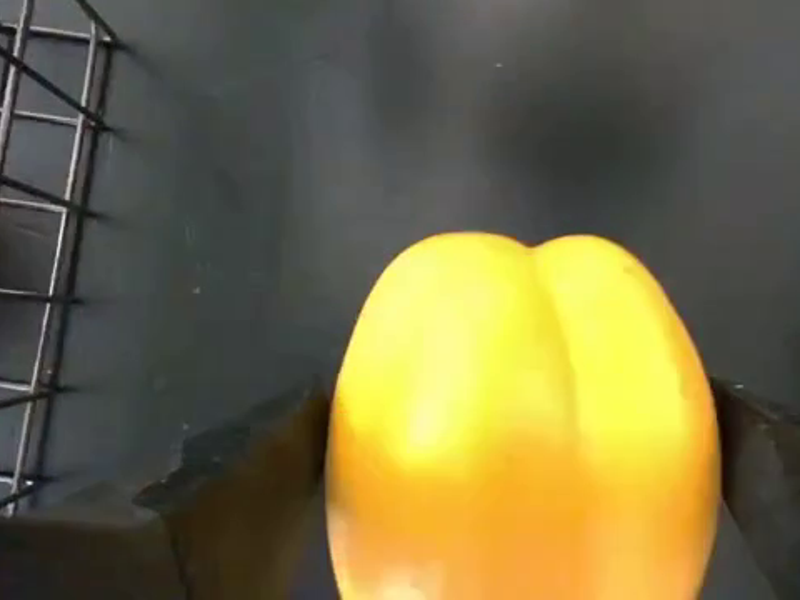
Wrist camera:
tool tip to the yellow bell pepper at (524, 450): 3 cm.
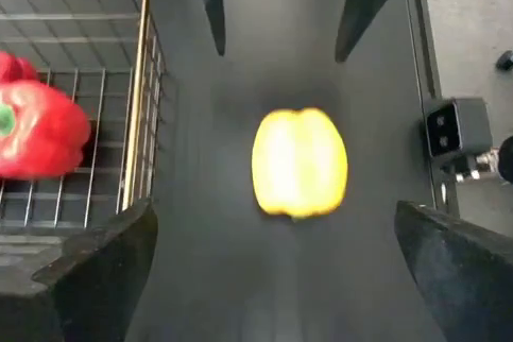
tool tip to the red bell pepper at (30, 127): 22 cm.
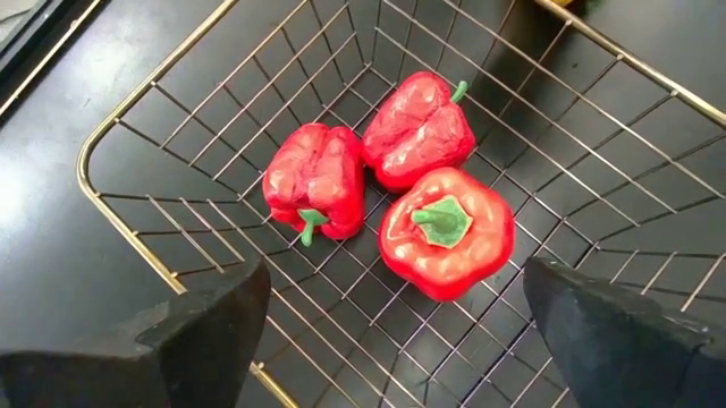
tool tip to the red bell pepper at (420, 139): 14 cm.
